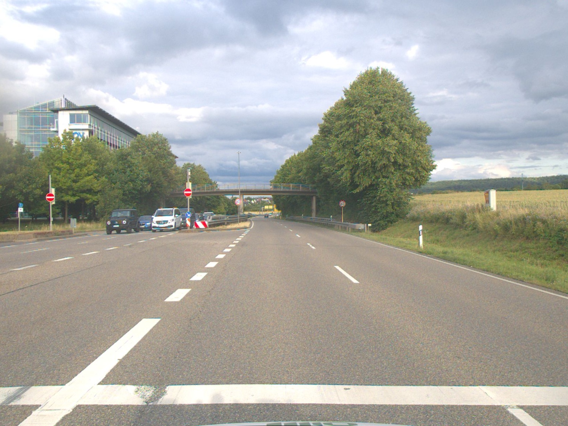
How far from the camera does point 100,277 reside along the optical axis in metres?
13.6

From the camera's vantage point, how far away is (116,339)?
22.8 ft

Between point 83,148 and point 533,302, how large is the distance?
3046 inches

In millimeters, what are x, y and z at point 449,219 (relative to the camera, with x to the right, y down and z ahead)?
(10032, 360, 34791)

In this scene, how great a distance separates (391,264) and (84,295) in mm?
9685

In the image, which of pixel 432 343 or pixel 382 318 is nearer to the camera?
pixel 432 343

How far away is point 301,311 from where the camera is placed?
8772 millimetres

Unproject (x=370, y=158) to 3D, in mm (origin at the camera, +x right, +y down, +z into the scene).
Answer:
(6865, -4157, 45803)

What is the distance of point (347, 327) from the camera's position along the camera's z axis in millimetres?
7726

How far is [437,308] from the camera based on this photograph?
9360 mm

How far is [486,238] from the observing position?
89.0 feet

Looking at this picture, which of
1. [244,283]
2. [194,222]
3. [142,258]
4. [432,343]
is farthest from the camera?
[194,222]

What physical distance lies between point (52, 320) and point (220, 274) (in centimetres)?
624

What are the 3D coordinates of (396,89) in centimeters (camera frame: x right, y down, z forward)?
(968, -1007, 4922)

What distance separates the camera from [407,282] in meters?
12.8

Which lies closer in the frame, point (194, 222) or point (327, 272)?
point (327, 272)

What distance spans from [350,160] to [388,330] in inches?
1604

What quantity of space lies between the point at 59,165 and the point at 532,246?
6782 centimetres

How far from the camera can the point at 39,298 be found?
10157 mm

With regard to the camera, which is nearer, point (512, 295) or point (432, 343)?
point (432, 343)

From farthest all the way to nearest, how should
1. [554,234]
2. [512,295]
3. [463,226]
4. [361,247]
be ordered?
1. [463,226]
2. [361,247]
3. [554,234]
4. [512,295]

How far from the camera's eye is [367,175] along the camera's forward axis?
156ft

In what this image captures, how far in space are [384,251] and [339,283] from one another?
10644 mm
